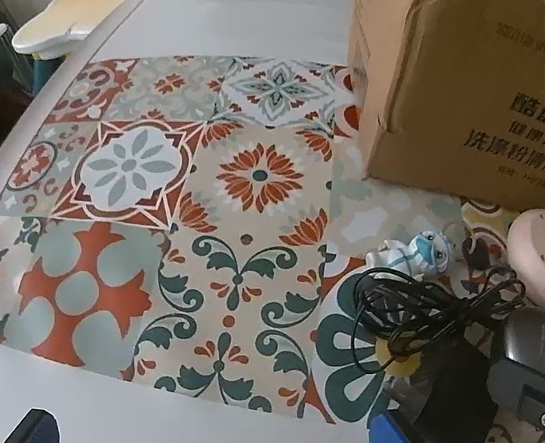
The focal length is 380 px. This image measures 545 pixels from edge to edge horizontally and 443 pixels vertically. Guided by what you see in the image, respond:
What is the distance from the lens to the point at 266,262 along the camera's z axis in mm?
211

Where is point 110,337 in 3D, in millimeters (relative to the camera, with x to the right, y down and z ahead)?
(-87, 60, 183)

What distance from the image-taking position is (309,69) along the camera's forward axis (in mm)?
322

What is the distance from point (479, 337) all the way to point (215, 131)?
219 mm

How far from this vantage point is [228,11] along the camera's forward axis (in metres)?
0.40

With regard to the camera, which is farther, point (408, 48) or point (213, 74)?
point (213, 74)

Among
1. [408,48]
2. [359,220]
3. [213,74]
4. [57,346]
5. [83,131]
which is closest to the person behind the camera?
[408,48]

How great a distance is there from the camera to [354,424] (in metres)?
0.16

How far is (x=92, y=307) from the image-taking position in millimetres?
192

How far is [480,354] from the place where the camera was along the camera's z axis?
15.3 centimetres

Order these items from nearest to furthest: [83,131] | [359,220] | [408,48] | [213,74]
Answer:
[408,48] < [359,220] < [83,131] < [213,74]

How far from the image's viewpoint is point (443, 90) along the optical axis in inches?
6.70

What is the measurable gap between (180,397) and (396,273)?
0.413 feet

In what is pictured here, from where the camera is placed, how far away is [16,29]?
1.36 m

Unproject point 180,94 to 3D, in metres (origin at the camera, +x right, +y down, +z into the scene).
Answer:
(-0.072, -0.109, 0.299)

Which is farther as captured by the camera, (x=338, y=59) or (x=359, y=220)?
(x=338, y=59)

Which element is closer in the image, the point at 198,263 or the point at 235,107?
the point at 198,263

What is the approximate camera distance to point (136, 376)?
0.17 metres

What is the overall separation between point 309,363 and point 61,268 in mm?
158

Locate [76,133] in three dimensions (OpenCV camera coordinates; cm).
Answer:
(-15.5, -8.0, 27.6)

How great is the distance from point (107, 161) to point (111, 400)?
16.9 centimetres

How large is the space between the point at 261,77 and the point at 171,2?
0.23m

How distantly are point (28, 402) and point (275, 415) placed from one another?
0.14 m
